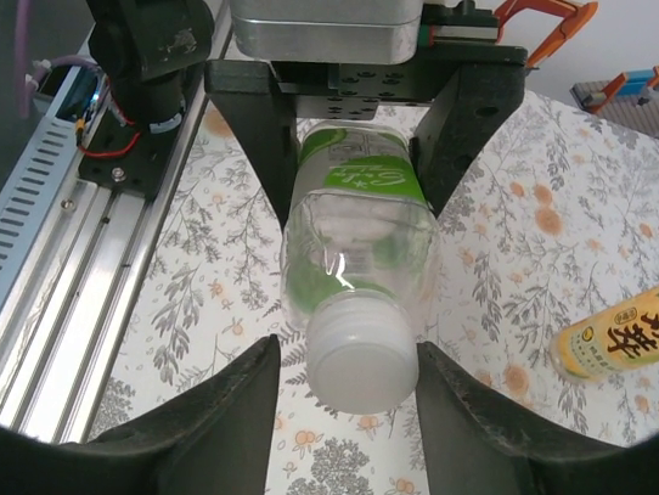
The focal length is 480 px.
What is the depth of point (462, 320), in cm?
50.1
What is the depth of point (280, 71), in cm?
18.4
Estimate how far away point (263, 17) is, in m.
0.101
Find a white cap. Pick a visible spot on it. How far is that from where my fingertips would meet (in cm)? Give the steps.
Where the fingertips would meet: pixel (345, 351), depth ≈ 14.9 cm
White cap: pixel (361, 358), depth ≈ 13.0 cm
Forward = object depth - fingertip depth = 13.0 - 14.9 = -1.9 cm
Right of the fingertips ≈ 0.5 cm
Down from the fingertips ≈ -0.1 cm
Total distance = sqrt(forward^2 + right^2 + down^2) = sqrt((-1.9)^2 + 0.5^2 + (-0.1)^2) = 2.0 cm
